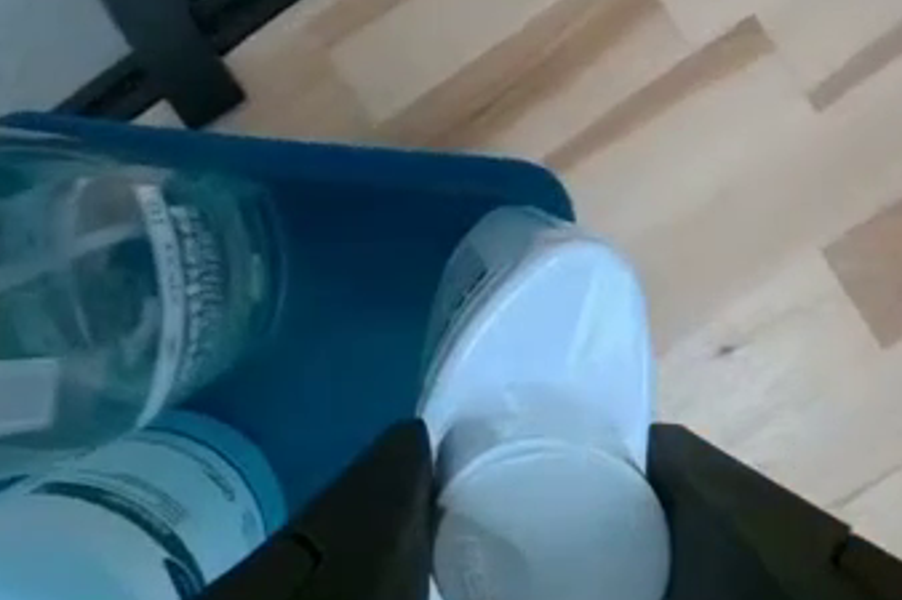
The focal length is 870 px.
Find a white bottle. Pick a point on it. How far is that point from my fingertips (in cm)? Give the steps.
Where the fingertips would meet: at (544, 460), depth ~ 10.9 cm
White bottle: at (540, 388), depth ~ 10.9 cm
Forward = object depth - fingertip depth = 10.9 - 10.9 = 0.0 cm
Right of the fingertips ~ 0.0 cm
Down from the fingertips ~ -0.9 cm
Distance = sqrt(forward**2 + right**2 + down**2) = sqrt(0.0**2 + 0.0**2 + (-0.9)**2) = 0.9 cm
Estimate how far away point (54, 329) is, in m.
0.171
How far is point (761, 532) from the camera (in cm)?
7.4
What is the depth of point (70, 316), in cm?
17.5
